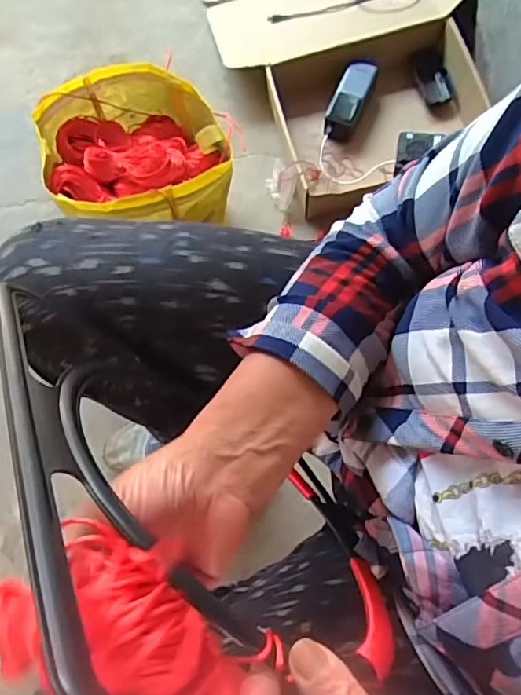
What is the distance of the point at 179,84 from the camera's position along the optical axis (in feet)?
2.45

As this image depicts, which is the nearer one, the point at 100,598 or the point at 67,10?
the point at 100,598

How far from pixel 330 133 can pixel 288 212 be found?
14.7cm

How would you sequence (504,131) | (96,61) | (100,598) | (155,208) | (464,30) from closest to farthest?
(100,598), (504,131), (155,208), (464,30), (96,61)

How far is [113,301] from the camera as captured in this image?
0.44 metres

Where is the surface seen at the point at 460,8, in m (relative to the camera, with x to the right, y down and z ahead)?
(0.321, -0.546, 0.933)

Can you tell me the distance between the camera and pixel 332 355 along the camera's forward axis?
355mm

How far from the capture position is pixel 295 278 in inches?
15.82

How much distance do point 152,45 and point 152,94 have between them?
0.927 feet

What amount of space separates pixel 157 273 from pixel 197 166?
0.38 m

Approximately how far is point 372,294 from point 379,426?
92 millimetres

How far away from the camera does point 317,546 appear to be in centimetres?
47.5

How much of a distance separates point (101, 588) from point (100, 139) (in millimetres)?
692

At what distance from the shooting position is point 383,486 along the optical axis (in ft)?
1.26

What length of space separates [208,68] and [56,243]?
0.72 metres

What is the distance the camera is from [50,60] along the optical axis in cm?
100.4

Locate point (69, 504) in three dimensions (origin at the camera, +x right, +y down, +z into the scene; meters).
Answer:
(-0.100, 0.083, 0.284)

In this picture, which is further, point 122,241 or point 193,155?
point 193,155

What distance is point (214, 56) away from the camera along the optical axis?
104.4 cm

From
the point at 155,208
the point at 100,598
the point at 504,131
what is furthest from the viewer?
the point at 155,208

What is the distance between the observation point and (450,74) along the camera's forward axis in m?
0.96

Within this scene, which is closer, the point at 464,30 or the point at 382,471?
the point at 382,471

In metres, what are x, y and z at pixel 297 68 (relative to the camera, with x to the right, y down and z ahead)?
(0.060, -0.460, 0.944)
